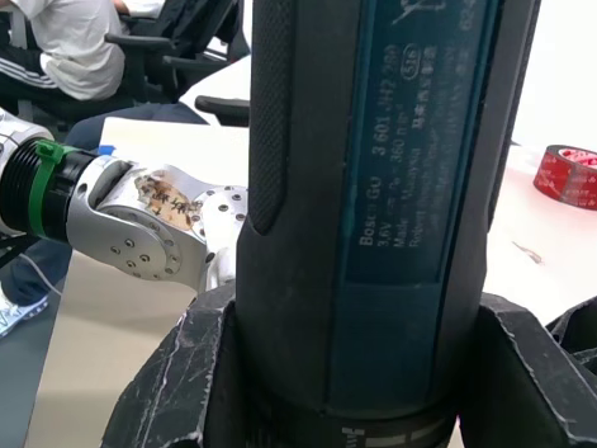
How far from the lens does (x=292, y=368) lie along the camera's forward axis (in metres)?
0.070

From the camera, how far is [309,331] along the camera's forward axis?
0.066m

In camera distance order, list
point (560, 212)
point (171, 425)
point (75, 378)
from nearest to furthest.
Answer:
point (171, 425) → point (75, 378) → point (560, 212)

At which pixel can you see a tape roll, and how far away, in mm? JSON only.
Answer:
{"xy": [581, 174], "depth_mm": 586}

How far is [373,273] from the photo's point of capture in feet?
0.205

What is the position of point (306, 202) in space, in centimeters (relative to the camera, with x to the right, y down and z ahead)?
(0.1, -0.3, 6.2)

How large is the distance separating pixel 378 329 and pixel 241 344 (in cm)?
2.3

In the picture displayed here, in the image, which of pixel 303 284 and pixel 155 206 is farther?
pixel 155 206

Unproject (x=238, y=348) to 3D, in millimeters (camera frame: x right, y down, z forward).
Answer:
(-9, 19, 77)

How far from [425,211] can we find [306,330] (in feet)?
0.073

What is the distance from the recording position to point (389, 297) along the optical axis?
63 mm

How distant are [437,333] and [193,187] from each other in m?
0.245

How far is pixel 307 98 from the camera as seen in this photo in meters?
0.059

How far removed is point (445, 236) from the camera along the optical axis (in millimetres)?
62

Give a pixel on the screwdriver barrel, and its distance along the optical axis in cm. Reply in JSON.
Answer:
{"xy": [383, 169], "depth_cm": 5.9}

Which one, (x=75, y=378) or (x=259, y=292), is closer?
(x=259, y=292)

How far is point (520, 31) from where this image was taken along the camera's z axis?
0.191 ft

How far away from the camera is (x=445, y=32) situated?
0.056 metres

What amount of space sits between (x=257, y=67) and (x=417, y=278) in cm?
3.3
